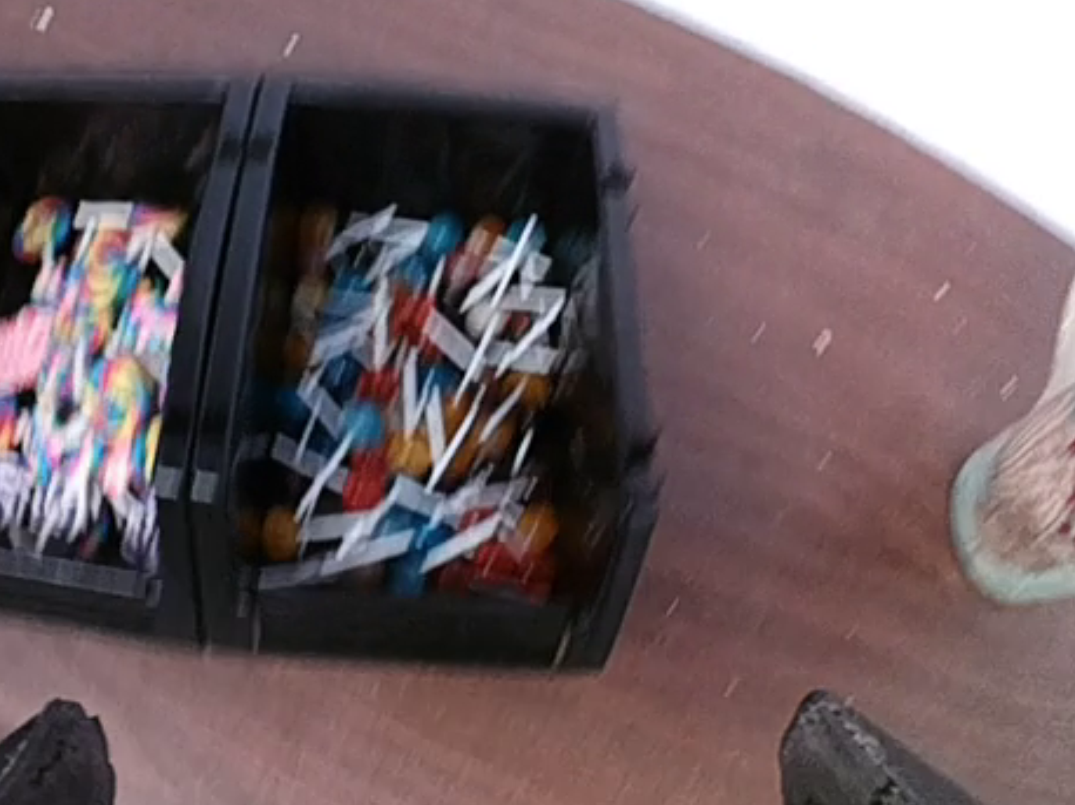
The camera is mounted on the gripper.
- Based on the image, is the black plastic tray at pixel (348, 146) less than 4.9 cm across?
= Nope
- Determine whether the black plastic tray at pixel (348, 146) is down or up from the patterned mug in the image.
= up
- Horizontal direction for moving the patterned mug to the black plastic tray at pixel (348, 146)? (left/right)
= left
